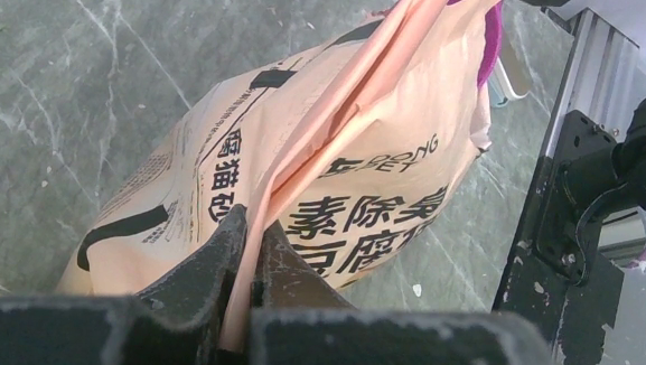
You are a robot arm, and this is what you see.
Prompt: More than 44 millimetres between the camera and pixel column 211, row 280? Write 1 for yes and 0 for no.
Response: 1

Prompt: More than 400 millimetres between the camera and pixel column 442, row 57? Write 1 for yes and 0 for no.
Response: 0

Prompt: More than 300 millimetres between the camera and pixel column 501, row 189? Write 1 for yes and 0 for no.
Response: 1

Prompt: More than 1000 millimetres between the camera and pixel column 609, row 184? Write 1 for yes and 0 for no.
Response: 0

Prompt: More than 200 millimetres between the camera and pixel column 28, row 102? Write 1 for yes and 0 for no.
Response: 1

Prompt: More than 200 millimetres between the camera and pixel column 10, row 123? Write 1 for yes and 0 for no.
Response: 1

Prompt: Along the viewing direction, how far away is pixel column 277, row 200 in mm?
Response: 123

